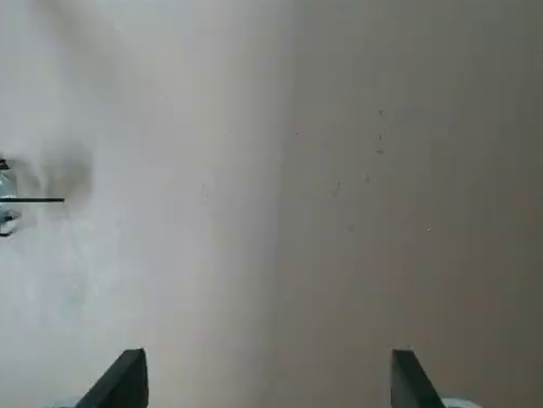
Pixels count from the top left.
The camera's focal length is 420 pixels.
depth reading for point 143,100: 63 cm.
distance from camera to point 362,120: 59 cm.
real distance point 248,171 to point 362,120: 18 cm.
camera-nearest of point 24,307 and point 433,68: Point 433,68.
